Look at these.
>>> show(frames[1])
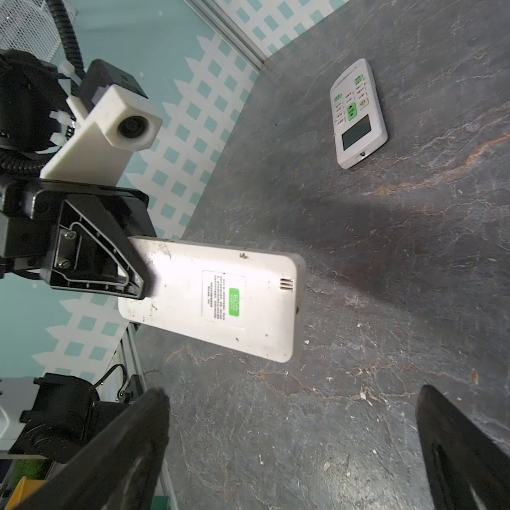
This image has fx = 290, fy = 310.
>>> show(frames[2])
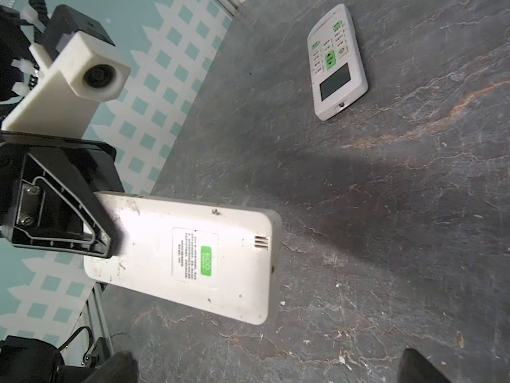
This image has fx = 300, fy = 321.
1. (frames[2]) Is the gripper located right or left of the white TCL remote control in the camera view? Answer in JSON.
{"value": "left"}
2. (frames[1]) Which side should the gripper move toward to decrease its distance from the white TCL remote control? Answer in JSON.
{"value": "right"}
